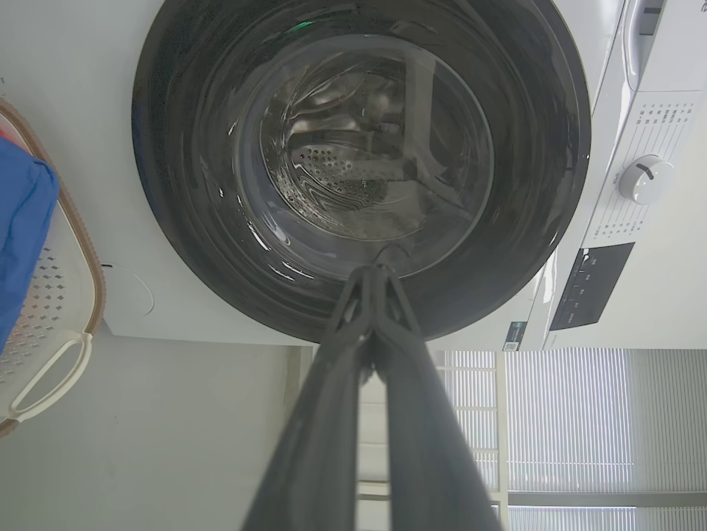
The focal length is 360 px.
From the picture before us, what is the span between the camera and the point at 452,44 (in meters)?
0.34

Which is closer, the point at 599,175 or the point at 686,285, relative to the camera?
the point at 599,175

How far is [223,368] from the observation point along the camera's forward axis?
113.8 centimetres

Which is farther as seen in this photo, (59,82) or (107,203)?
(107,203)

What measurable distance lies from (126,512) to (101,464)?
14.5 centimetres

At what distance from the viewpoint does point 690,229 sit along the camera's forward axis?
45.2cm

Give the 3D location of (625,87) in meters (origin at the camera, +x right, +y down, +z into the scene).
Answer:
(0.288, -0.189, 0.351)

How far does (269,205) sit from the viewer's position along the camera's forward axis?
0.50 m

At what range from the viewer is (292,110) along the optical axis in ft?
1.43

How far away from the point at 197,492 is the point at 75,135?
964mm

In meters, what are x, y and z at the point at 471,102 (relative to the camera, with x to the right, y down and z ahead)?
(0.128, -0.177, 0.377)

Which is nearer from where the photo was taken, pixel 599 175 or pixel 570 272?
pixel 599 175

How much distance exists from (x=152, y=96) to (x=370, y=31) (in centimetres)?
23.1

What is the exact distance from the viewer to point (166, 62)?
35.3cm

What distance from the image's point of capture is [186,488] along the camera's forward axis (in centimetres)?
96.0

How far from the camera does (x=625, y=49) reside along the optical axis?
33.0cm

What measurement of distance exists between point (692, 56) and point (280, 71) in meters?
0.44

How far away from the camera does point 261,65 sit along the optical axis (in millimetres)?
377

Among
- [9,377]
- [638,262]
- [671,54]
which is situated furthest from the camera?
[638,262]

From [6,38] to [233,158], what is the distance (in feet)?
0.89

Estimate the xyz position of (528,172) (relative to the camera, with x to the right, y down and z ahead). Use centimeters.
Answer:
(19.4, -10.4, 38.5)

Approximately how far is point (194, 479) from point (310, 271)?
2.690ft

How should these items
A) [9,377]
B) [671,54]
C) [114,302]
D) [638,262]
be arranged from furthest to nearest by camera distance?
[114,302]
[638,262]
[9,377]
[671,54]
